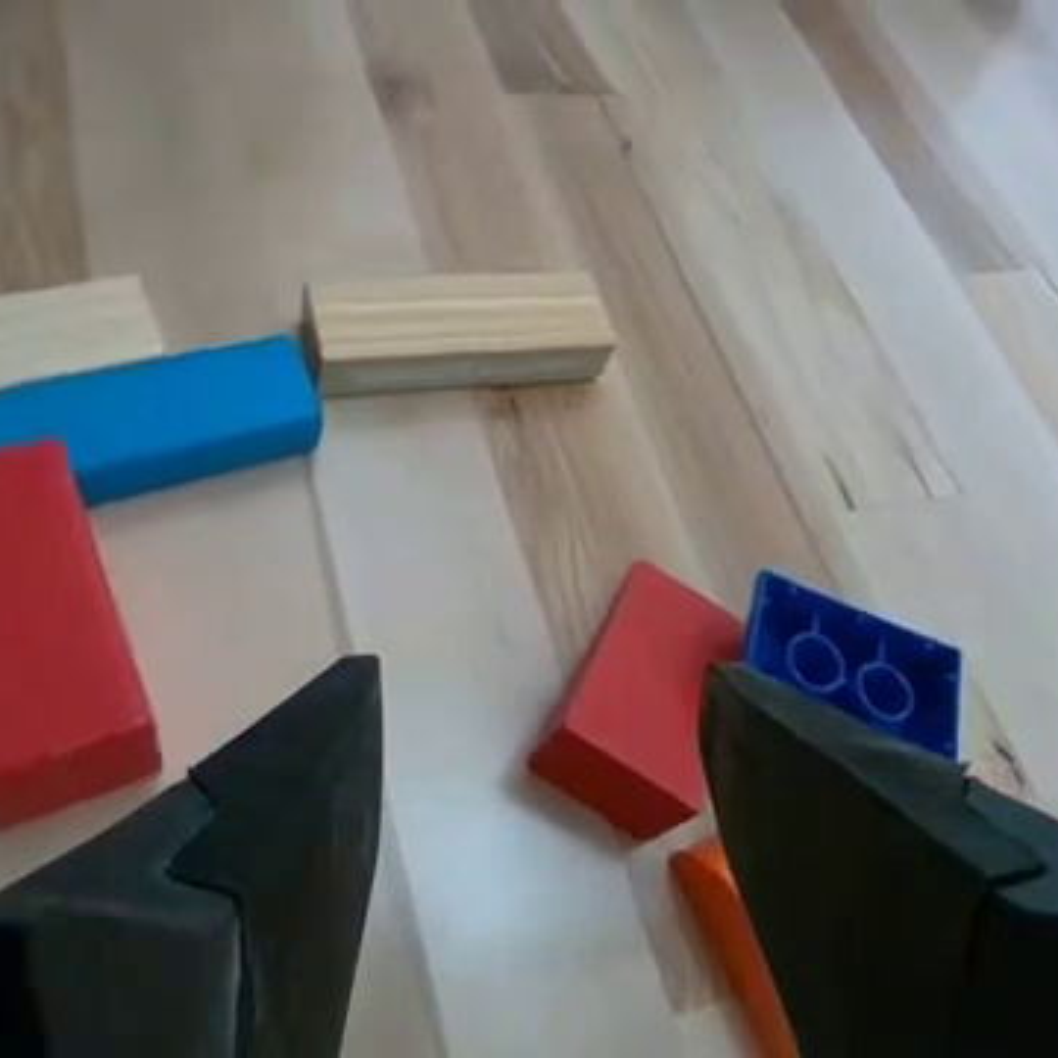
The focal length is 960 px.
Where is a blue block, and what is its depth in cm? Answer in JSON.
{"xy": [166, 421], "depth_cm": 20.1}
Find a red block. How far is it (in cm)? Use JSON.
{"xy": [48, 724], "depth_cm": 15.3}
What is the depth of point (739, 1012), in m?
0.18
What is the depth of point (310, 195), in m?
0.26
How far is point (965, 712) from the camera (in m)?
0.23
